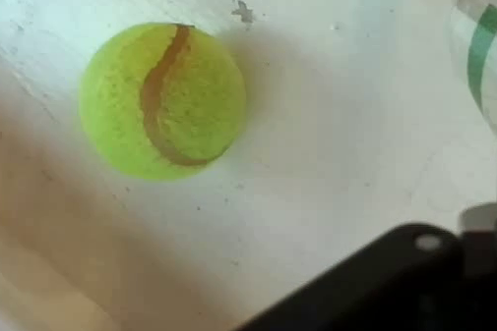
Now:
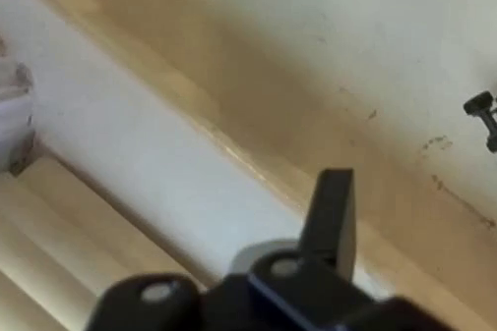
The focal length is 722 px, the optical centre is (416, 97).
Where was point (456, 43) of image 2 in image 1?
hidden
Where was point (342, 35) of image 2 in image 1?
[259, 259]
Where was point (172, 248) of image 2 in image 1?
out of view
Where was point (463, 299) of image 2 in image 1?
out of view
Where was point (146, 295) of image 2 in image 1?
on the gripper
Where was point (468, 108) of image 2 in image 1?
out of view
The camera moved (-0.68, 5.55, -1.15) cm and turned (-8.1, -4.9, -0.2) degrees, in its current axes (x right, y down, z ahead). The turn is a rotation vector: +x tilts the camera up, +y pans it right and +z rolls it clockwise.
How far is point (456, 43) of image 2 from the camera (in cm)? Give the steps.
Match in image 1: hidden, so can't triangulate
Estimated depth ≈ 32.3 cm
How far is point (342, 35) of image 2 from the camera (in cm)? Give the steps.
Match in image 1: (259, 259)
Lens distortion: small
With the camera's turn undone = (259, 259) rotated by (8.1, 4.9, 0.2) degrees = (325, 152)
Shift in y = 152 − 35 = 117 px
Pixels from centre = 152 − 97 = 55 px
Depth = (focal length × move down − pixels from centre × move ahead) ÷ shift = (722 × 5.55 − 55 × (-1.15)) ÷ 117 = (4007.1 − (-63.25)) ÷ 117 = 4070.35 ÷ 117 = 34.8 cm
